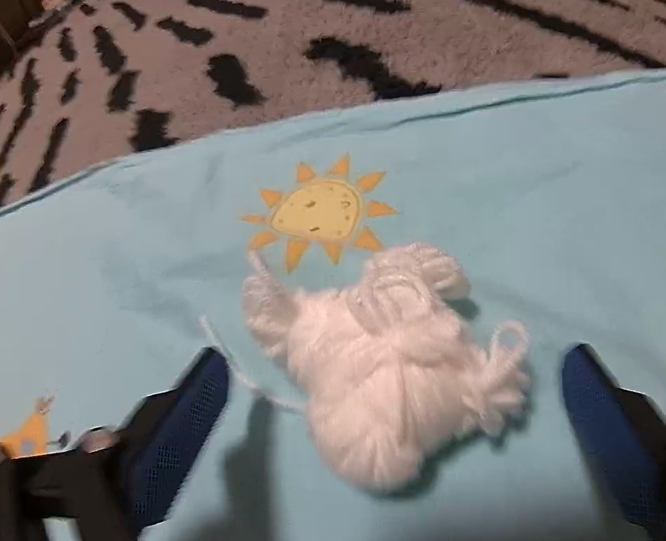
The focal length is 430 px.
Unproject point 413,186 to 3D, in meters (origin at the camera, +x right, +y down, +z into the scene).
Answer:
(0.032, -0.034, 0.171)

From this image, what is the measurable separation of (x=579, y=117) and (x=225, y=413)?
0.198 metres

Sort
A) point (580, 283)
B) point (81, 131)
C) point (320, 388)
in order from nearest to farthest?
point (320, 388), point (580, 283), point (81, 131)

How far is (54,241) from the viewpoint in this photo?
0.222 m

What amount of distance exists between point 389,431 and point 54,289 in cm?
19.4

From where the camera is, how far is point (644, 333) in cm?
10.9

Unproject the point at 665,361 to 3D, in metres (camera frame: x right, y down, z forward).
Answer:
(0.100, 0.031, 0.102)

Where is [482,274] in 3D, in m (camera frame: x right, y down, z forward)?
(0.050, 0.002, 0.138)

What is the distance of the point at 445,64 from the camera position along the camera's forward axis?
0.226 metres

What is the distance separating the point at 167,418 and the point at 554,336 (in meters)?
0.109

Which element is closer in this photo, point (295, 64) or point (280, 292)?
point (280, 292)

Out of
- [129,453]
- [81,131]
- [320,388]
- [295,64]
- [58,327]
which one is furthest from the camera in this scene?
[81,131]

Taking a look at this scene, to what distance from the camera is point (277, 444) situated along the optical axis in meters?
0.124

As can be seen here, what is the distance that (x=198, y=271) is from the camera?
0.173 meters

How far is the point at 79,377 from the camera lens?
16.0cm

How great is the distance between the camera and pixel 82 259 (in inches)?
8.01

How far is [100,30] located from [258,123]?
1.972 ft

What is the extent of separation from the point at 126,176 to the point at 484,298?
212 millimetres

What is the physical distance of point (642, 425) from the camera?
66 millimetres

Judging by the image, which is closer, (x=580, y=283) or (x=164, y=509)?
(x=164, y=509)

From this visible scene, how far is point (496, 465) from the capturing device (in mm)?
103

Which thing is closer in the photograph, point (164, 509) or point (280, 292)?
point (164, 509)
